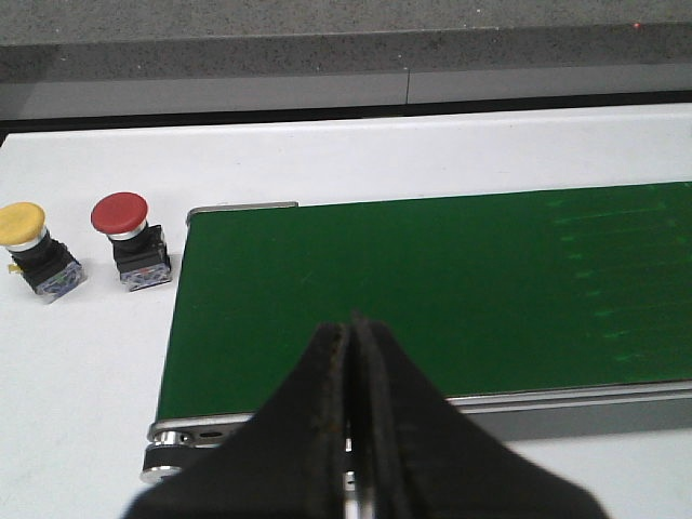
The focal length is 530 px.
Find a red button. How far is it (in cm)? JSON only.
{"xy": [119, 213], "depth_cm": 37.3}
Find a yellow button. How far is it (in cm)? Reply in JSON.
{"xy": [23, 218], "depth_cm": 37.0}
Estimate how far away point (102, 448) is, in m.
0.341
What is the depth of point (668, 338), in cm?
30.6
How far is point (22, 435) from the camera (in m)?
0.347
